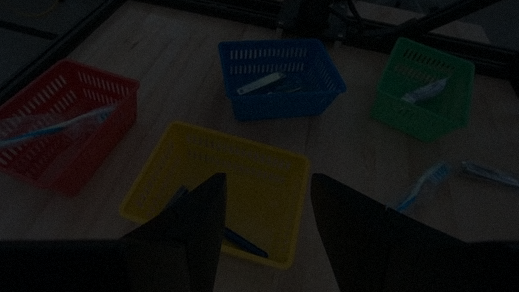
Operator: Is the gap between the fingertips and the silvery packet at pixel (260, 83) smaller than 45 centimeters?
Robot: yes
